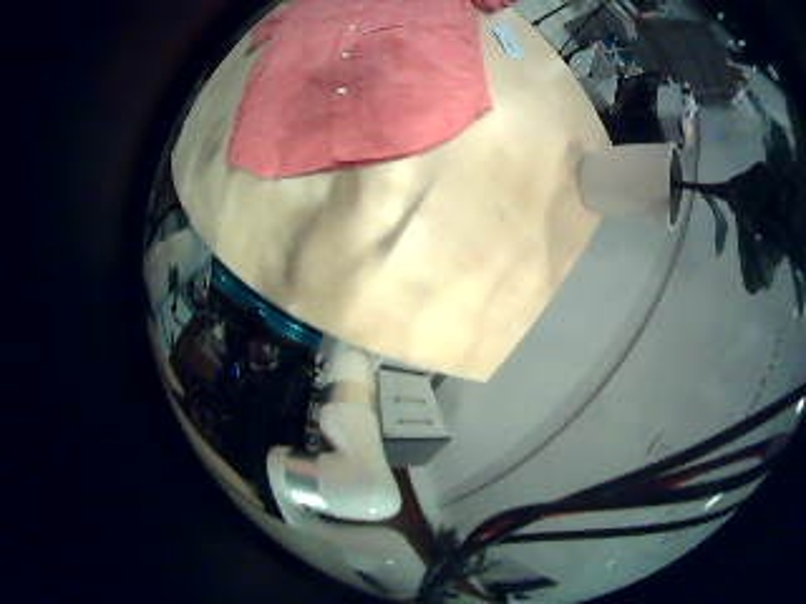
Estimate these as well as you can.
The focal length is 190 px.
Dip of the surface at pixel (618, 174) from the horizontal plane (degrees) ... 88
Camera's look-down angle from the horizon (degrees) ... 61
